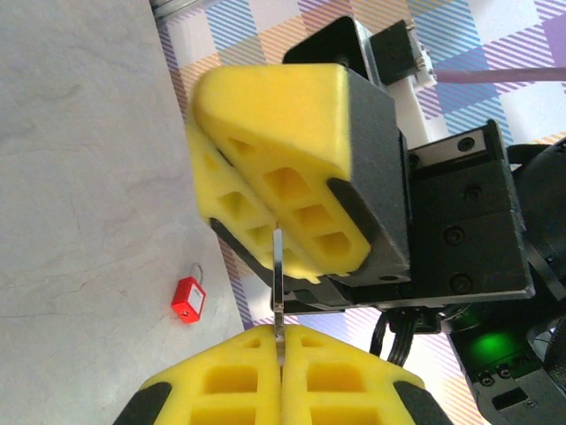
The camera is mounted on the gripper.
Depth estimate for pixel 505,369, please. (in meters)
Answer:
about 0.176 m
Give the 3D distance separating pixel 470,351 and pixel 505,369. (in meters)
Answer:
about 0.019 m
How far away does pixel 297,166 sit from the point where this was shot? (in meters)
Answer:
about 0.079 m
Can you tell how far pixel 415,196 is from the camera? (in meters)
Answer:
about 0.123 m
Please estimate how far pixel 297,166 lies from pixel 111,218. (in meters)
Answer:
about 0.345 m
